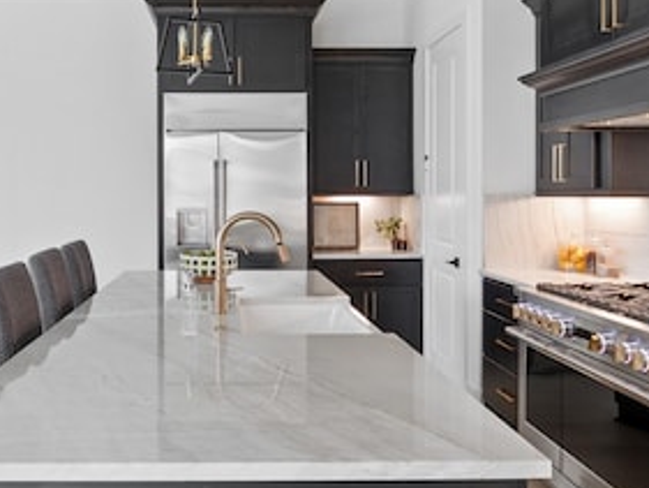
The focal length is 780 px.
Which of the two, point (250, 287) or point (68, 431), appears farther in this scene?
point (250, 287)

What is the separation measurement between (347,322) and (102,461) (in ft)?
5.20

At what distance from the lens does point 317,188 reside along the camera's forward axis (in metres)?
5.71

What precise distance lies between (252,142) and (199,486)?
4.30 metres

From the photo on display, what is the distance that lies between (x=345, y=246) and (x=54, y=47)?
8.96ft

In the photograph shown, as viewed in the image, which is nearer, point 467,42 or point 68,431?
point 68,431

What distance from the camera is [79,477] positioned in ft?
3.44

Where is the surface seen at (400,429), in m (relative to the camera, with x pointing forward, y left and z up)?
(1.28, -0.12, -0.29)

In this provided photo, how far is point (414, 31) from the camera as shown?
5.76 metres

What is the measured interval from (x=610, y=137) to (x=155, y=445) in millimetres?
2955

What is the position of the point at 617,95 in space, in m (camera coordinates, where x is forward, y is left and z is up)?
(2.88, -1.01, 0.52)

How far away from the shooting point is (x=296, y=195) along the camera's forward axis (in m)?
5.34

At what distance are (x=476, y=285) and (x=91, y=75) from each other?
3421 millimetres

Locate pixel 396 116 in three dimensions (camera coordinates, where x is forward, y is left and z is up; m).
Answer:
(5.76, -0.50, 0.93)

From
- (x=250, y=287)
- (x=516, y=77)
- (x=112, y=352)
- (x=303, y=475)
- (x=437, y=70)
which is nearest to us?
(x=303, y=475)

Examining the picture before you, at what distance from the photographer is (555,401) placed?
331 centimetres

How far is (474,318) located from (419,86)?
1963mm

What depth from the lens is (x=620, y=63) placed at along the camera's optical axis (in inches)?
111

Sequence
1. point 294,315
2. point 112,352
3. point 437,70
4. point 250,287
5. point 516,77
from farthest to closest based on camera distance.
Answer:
point 437,70 → point 516,77 → point 250,287 → point 294,315 → point 112,352

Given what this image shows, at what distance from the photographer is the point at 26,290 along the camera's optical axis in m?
2.39

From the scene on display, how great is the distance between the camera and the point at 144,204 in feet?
19.7

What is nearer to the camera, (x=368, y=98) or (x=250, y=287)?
(x=250, y=287)

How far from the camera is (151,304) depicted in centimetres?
269
